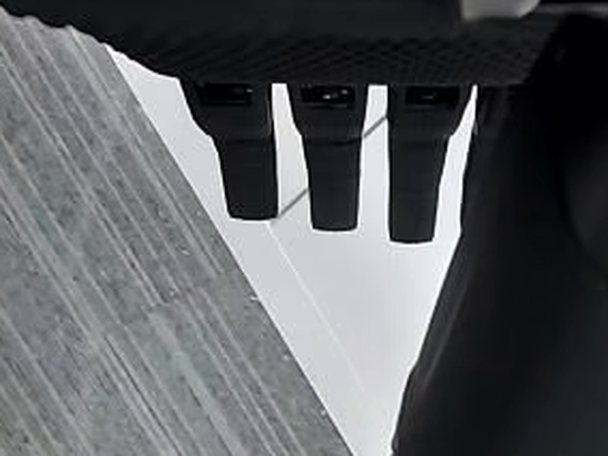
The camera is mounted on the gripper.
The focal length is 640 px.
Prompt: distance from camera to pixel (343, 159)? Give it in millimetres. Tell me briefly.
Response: The distance from the camera to pixel (343, 159) is 158 millimetres.

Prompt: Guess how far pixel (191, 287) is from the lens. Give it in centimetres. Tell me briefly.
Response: Along the camera's viewing axis, pixel (191, 287) is 67.5 centimetres out.

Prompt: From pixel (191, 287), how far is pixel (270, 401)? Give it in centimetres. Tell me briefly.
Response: distance from pixel (191, 287) to pixel (270, 401) is roughly 14.4 centimetres

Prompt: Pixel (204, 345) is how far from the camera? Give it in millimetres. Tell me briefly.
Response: Along the camera's viewing axis, pixel (204, 345) is 660 millimetres out.

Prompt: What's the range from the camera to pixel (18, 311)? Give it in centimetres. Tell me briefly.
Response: In camera coordinates, pixel (18, 311) has a depth of 59.8 centimetres.

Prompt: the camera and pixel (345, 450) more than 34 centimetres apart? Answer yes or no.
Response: Yes.

